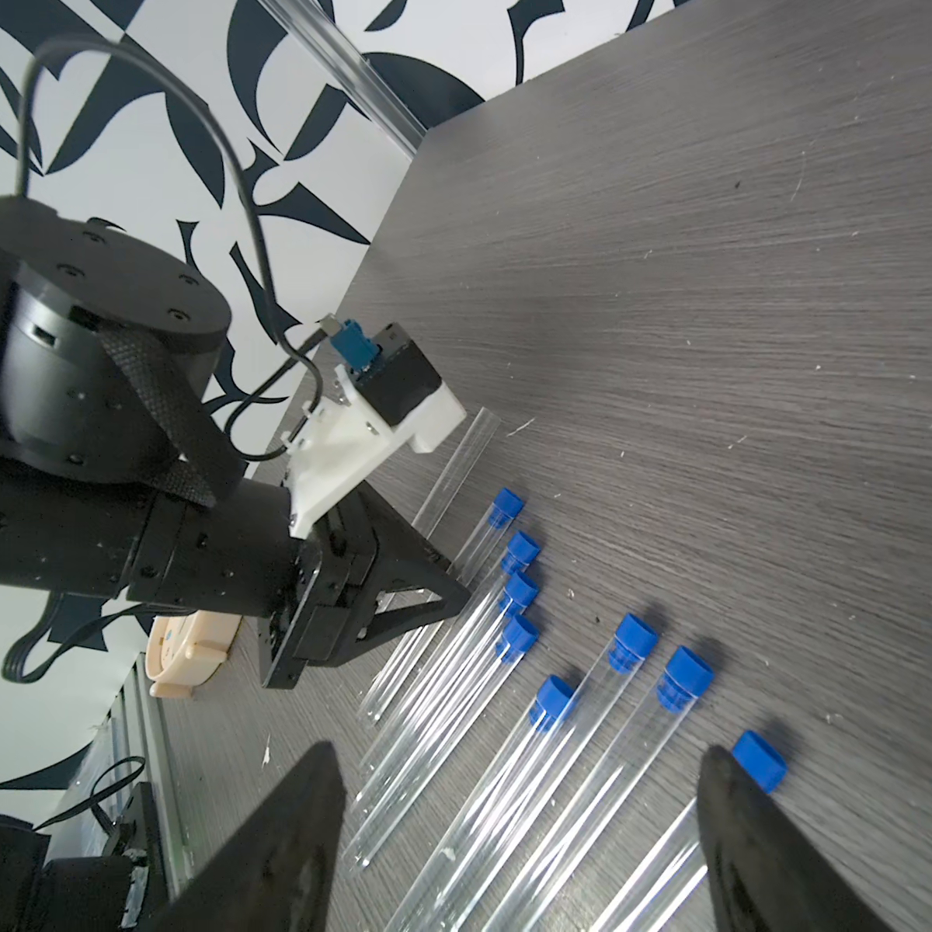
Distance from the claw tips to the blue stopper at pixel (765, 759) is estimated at 113 mm.
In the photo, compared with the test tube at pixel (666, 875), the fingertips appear higher.
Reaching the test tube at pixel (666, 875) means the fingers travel 46 mm right, 117 mm down and 44 mm forward.
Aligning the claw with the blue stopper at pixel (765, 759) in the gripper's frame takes 75 mm right and 68 mm down.
